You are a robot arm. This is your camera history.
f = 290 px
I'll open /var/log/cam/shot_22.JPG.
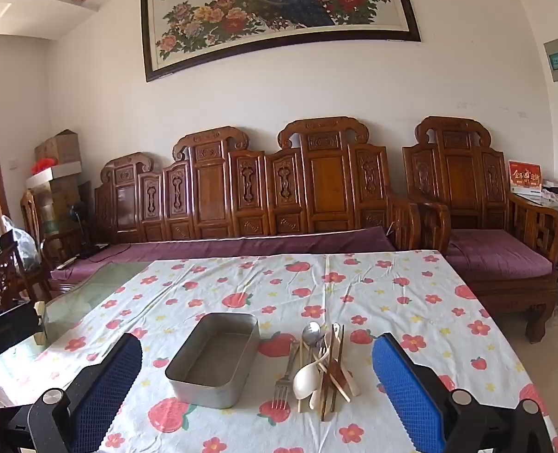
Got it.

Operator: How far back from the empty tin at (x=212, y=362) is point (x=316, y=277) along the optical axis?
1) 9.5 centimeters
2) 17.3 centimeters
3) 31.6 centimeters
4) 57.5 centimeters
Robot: 3
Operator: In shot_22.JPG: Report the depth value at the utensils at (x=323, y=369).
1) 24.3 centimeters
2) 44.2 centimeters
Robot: 2
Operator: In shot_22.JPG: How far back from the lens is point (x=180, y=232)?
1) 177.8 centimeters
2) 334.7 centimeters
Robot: 1
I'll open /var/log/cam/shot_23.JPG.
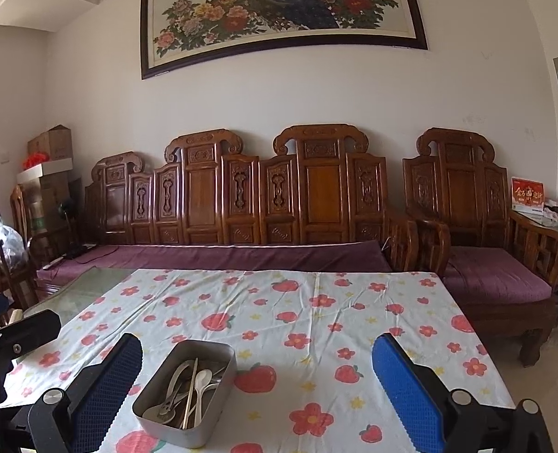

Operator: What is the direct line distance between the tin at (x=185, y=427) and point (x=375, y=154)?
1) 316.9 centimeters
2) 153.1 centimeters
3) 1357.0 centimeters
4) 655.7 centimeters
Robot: 2
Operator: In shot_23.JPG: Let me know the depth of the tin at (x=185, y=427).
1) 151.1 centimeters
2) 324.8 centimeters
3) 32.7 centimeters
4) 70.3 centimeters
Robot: 3
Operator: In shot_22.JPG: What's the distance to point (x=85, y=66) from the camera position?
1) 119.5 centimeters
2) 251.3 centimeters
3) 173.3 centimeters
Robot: 3
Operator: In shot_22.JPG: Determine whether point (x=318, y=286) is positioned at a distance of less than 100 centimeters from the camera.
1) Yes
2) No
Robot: 1
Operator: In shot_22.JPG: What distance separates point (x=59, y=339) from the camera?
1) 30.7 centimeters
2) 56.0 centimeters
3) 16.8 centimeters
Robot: 2
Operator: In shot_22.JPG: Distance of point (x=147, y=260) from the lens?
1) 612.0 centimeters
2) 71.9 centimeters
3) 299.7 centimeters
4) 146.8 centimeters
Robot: 4
